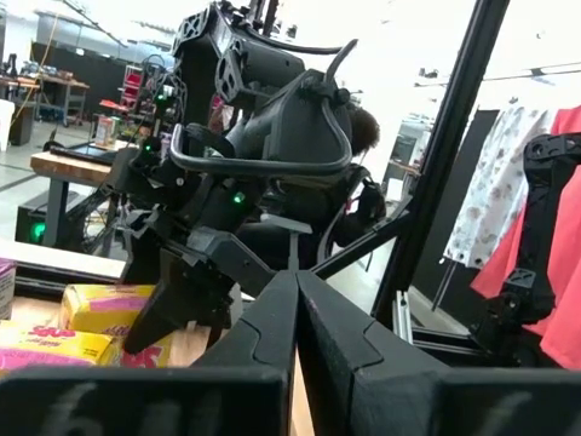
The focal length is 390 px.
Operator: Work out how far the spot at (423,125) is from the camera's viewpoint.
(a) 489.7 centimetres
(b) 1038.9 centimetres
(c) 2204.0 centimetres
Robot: a
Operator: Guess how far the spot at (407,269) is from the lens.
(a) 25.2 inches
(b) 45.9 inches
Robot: a
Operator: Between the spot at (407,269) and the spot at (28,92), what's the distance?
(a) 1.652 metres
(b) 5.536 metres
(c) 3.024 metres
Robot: b
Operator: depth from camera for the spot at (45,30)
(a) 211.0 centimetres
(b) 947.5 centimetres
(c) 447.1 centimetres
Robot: c
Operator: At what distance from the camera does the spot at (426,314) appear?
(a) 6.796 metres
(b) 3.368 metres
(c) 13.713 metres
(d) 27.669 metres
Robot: b
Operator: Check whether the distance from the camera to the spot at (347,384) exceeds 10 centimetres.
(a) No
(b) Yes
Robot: a
